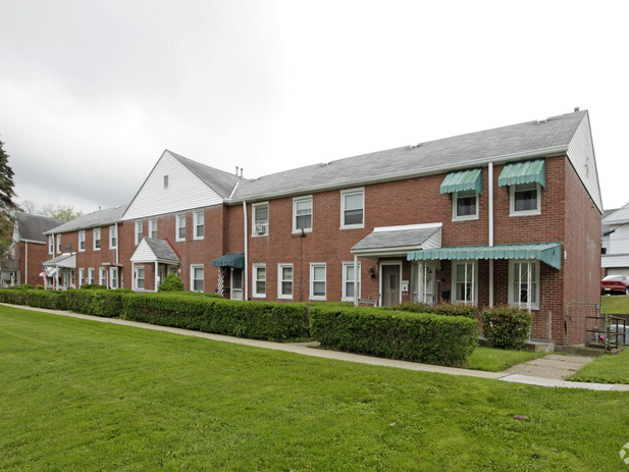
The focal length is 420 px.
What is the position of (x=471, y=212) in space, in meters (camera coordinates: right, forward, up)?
(5.11, 13.58, 0.76)

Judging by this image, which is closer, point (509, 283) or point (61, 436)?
point (61, 436)

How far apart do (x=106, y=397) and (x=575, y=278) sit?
1352 centimetres

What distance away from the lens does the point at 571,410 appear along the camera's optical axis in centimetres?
513

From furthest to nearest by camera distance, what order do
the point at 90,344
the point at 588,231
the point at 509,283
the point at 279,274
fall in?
the point at 279,274 → the point at 588,231 → the point at 509,283 → the point at 90,344

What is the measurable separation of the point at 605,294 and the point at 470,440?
2841 cm

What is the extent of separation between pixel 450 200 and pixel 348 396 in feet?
31.9

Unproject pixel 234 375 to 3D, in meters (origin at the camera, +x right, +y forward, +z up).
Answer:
(-1.33, 7.03, -2.34)

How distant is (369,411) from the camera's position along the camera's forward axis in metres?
5.18

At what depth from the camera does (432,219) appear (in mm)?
14312

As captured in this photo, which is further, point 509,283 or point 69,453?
point 509,283

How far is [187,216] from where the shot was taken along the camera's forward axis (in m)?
23.7

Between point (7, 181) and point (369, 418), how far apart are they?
126 feet

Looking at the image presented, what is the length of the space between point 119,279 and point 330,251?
1817 cm

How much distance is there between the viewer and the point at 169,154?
2463cm

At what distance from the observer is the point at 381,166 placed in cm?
1686

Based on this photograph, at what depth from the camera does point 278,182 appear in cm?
2119

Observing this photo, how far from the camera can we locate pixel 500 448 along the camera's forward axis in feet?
13.6

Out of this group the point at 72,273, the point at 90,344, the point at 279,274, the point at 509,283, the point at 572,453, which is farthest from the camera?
the point at 72,273

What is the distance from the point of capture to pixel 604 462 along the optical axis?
376 centimetres

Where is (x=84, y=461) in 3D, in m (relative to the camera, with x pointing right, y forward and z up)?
(-2.22, 4.05, -2.17)

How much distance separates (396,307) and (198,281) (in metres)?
14.0

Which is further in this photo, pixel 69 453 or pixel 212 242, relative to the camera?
pixel 212 242
